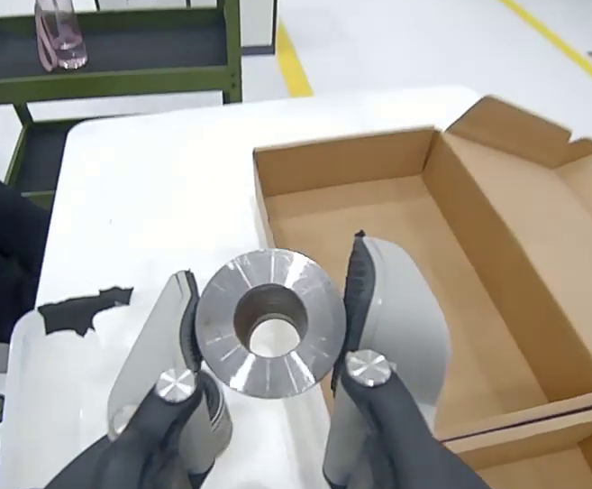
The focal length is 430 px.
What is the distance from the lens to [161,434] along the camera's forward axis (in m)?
0.076

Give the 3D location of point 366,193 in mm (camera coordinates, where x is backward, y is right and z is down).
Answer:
(-503, 79, -58)

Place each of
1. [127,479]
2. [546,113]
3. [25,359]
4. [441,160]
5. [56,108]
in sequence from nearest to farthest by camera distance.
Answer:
[127,479], [25,359], [441,160], [56,108], [546,113]

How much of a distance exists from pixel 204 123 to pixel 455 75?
1514mm

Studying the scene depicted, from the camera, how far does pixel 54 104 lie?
1504mm

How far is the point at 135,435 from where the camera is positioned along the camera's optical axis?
0.247 feet

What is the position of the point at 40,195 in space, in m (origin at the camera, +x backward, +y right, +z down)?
(-1.071, -0.641, -0.123)

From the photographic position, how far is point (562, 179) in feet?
1.793

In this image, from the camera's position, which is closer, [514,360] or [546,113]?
[514,360]

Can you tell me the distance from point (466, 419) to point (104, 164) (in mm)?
487

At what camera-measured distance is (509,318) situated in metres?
0.389

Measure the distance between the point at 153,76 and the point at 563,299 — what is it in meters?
0.867

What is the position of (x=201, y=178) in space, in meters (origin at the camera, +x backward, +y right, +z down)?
(-0.521, -0.115, -0.079)

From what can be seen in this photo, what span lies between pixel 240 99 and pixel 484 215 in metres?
0.714

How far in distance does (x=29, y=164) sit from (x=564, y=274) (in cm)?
125.1

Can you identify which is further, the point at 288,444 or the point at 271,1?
the point at 271,1

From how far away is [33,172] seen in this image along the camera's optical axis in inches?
44.46

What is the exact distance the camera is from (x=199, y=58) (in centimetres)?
103.3

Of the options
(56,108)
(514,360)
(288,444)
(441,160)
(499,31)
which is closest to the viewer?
(288,444)

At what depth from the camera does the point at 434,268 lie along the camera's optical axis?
435 mm

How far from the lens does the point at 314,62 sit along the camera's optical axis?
5.846ft

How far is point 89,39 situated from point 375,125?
859mm

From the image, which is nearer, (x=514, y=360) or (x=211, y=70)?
(x=514, y=360)
